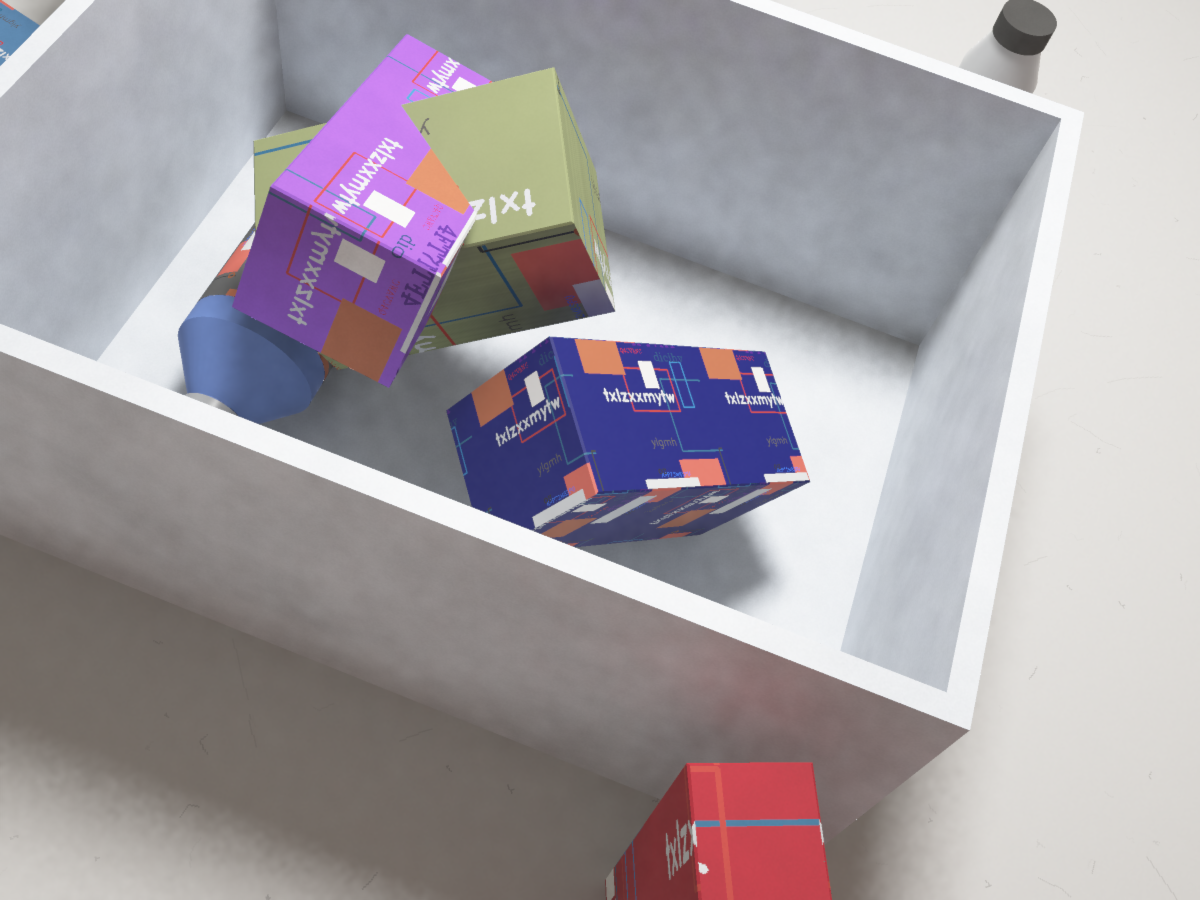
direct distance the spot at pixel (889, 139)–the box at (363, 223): 26.7 cm
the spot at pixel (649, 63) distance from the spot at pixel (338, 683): 32.1 cm
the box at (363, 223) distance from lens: 41.9 cm
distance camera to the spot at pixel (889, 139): 55.8 cm
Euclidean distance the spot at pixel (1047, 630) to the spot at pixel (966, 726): 24.2 cm
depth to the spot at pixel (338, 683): 51.6 cm
